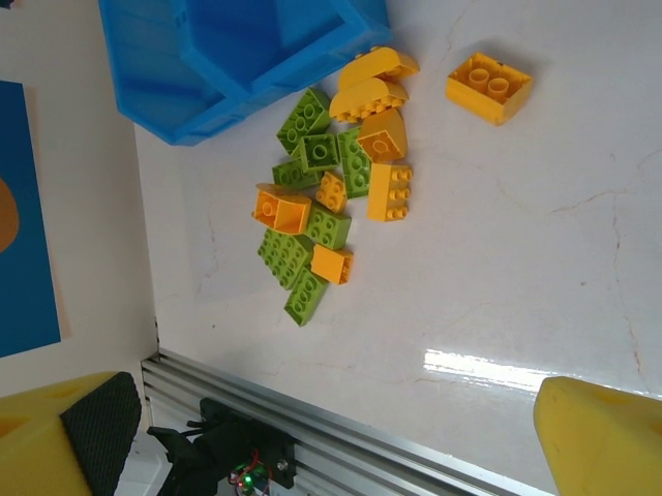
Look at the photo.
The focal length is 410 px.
Q: I want to know how far the orange lego at (383, 136) is from the camera. Answer in a sentence.
A: The scene depth at the orange lego at (383, 136) is 13.4in.
Q: I want to know how far the lime green brick at (308, 289) is from the camera. Answer in a sentence.
A: The scene depth at the lime green brick at (308, 289) is 17.3in.
Q: Planning a pinch grasp on the orange lego at (383, 136): how wide is it? Answer in a sentence.
A: To grasp the orange lego at (383, 136), the gripper must open about 1.5in.
